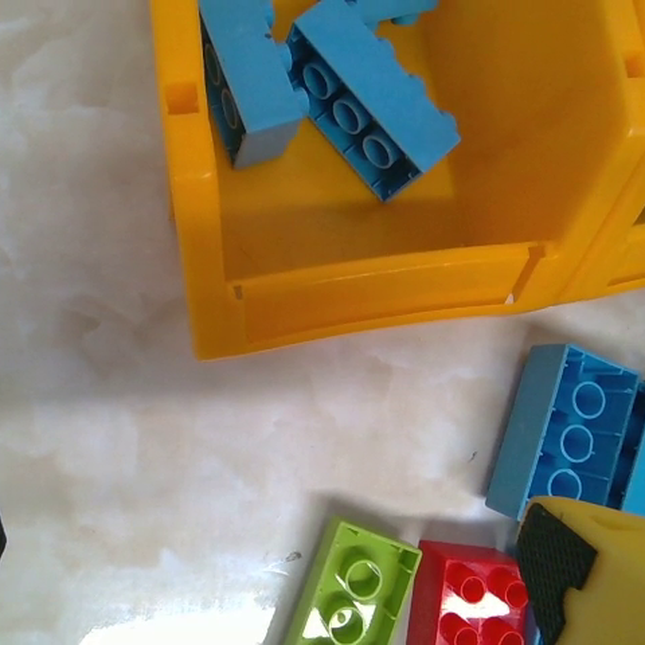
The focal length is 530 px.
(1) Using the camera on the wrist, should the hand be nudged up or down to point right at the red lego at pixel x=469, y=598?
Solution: Move the hand down.
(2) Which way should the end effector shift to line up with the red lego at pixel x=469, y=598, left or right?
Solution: Right, judging by the image.
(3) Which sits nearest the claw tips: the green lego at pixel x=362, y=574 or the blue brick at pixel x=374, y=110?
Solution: Pretty sure it's the green lego.
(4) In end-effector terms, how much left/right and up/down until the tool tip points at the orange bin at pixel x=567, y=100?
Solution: 9 centimeters right and 6 centimeters up in the end effector's frame.
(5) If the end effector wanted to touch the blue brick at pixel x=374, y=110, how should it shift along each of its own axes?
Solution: Measured from the fingertips in the tool frame, the blue brick at pixel x=374, y=110 lies 4 centimeters right, 6 centimeters up and 11 centimeters forward.
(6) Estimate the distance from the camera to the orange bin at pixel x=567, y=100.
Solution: Estimated at 14 centimeters.
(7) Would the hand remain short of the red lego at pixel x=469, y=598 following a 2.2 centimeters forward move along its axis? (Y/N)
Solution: Y
